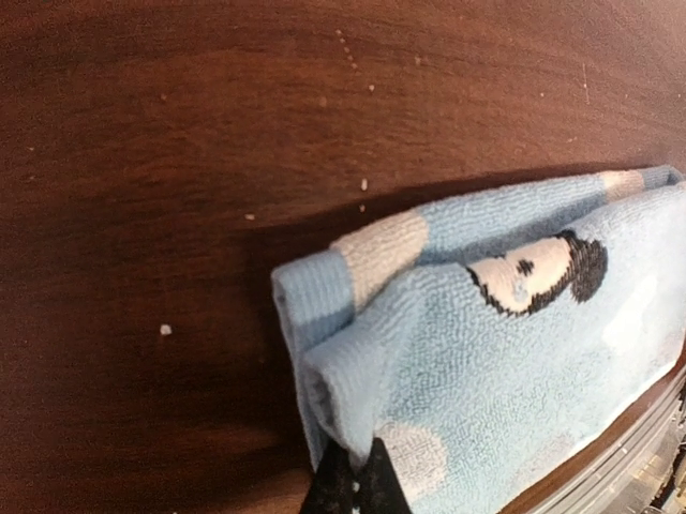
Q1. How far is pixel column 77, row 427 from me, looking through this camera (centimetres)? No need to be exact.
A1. 7

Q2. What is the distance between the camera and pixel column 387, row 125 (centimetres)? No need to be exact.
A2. 9

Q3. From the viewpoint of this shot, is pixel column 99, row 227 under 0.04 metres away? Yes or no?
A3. no

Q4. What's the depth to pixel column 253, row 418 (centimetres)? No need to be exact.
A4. 9

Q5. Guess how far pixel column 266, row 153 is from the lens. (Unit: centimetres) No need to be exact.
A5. 8

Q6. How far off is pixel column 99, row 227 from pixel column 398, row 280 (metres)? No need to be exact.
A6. 0.07

